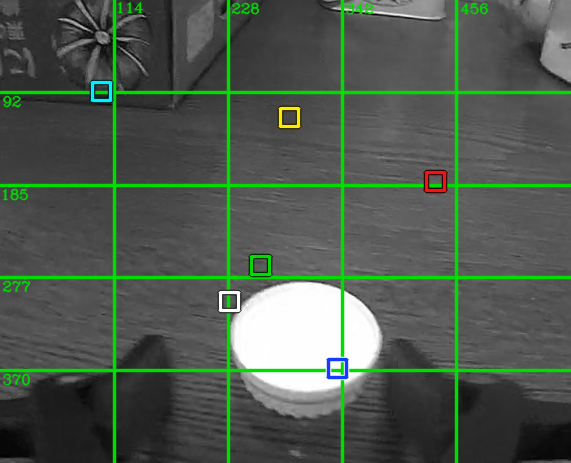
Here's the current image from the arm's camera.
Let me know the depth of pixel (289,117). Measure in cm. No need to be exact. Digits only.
30

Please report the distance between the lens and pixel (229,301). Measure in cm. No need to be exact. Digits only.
19

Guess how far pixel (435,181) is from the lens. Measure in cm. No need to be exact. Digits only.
26

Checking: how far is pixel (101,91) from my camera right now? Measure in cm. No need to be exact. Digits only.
30

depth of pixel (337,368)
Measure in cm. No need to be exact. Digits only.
15

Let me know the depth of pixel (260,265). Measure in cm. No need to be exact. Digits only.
21

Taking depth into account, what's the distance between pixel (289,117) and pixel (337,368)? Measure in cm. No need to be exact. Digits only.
18

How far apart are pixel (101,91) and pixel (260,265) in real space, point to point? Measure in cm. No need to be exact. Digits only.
16

